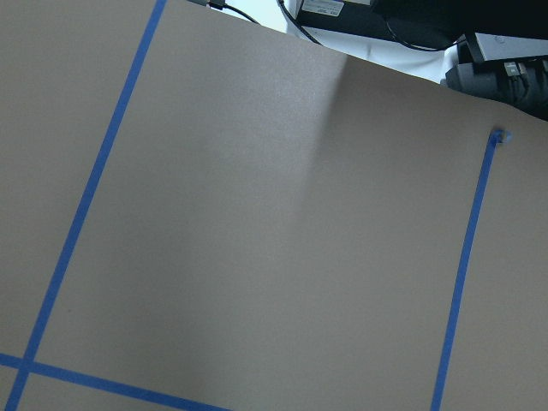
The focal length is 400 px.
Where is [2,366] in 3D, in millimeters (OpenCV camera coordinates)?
(-252, 150, 364)

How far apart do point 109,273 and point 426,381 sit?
0.341 meters

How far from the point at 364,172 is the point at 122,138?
0.846 feet

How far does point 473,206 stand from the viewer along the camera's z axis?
44.4 cm

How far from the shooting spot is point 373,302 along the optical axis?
41.5 centimetres

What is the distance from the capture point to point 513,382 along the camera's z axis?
0.423 meters

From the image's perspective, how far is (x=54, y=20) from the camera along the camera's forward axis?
0.412 metres

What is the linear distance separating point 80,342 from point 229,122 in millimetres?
262

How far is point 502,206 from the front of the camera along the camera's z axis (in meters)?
0.448

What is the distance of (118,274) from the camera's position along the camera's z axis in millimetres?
387

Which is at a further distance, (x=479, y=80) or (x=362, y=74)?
(x=479, y=80)

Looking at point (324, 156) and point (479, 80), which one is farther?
point (479, 80)

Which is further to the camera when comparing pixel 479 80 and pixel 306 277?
pixel 479 80

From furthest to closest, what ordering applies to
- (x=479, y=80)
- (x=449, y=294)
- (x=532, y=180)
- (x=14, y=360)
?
(x=479, y=80)
(x=532, y=180)
(x=449, y=294)
(x=14, y=360)

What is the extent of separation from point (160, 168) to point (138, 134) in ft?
0.137

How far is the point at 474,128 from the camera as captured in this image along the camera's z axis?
45.7 cm

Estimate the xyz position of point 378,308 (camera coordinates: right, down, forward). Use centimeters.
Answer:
(10.8, 10.9, 41.5)

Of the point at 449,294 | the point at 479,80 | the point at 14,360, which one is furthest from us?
the point at 479,80

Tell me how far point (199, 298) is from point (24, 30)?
0.330 metres

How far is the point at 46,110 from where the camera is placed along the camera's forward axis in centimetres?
39.9

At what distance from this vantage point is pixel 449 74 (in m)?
0.554

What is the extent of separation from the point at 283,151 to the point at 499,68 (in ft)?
1.103

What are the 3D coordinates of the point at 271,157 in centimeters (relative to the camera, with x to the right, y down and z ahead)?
(-0.3, -4.9, 42.2)
